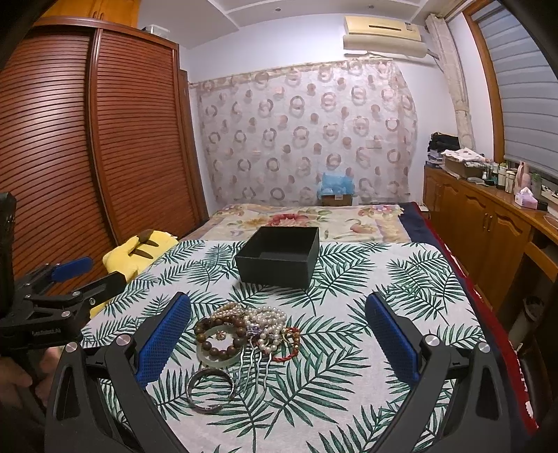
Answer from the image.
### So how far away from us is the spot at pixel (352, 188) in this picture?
200.0 cm

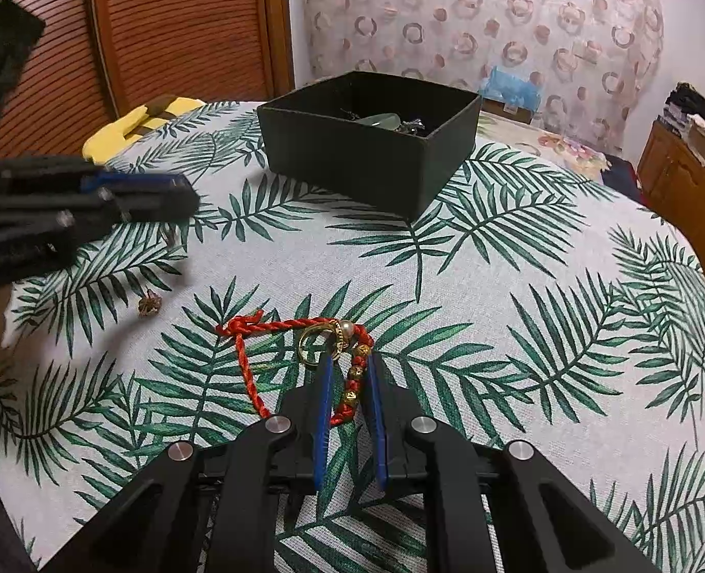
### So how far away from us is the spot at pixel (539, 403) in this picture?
11.5 cm

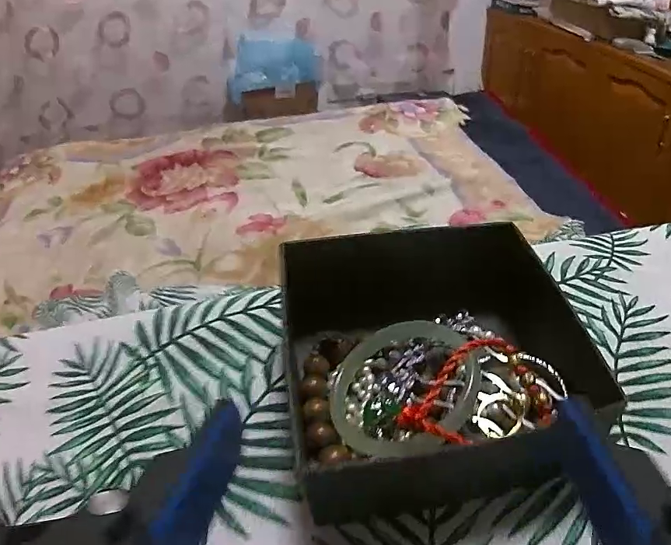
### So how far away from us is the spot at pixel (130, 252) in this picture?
82.6 cm

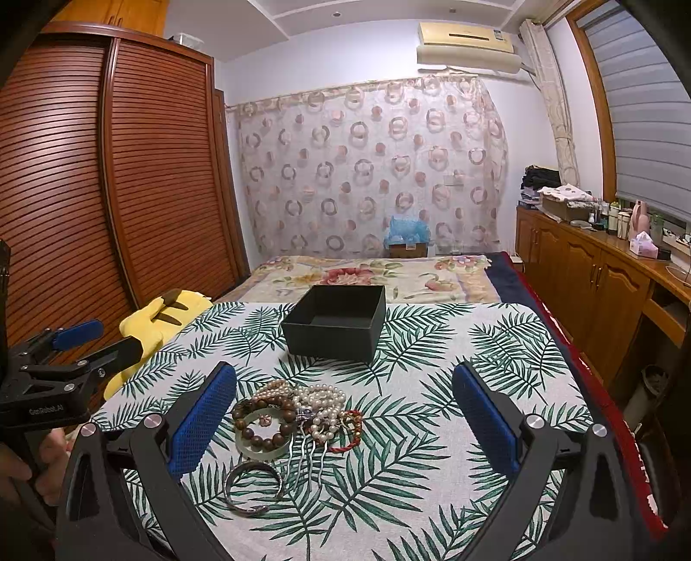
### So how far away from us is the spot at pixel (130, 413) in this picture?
26.9 cm

